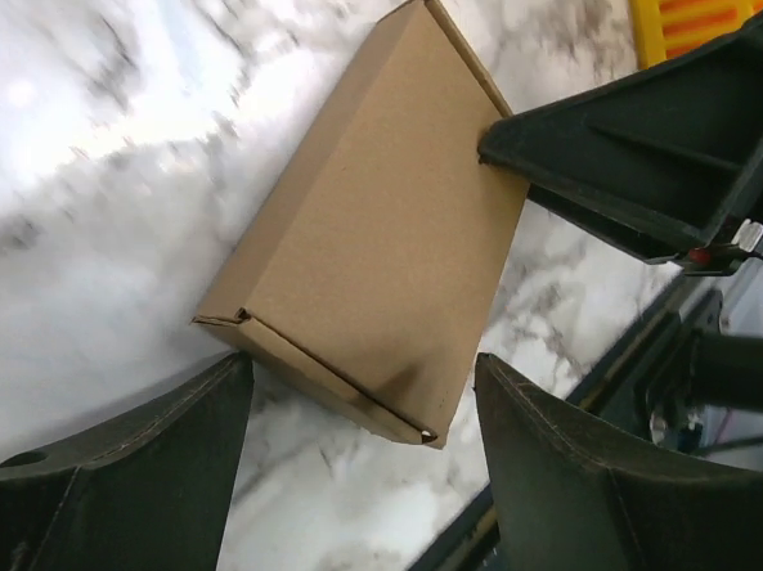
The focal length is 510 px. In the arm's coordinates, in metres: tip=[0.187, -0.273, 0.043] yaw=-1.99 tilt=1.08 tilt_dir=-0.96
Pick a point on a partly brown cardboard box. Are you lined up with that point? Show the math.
Partly brown cardboard box: at (359, 283)
Going straight down, the gripper lands at: (362, 365)
Gap right in the picture ≈ -0.002 m
Gap up in the picture ≈ 0.024 m
Picture right, in the arm's axes = (cos(yaw), sin(yaw)) = (cos(-1.99), sin(-1.99)) = (-0.407, -0.913)
Picture up, in the arm's axes = (-sin(yaw), cos(yaw)) = (0.913, -0.407)
Move = gap right × picture right + gap up × picture up = -0.002 × (-0.407, -0.913) + 0.024 × (0.913, -0.407) = (0.023, -0.008) m
Goal = tip + move = (0.187, -0.273) + (0.023, -0.008) = (0.210, -0.281) m
Distance to move = √(0.023² + (-0.008)²) = 0.024 m
Lined up (within 0.02 m)? 0.024 ≥ 0.02, so no
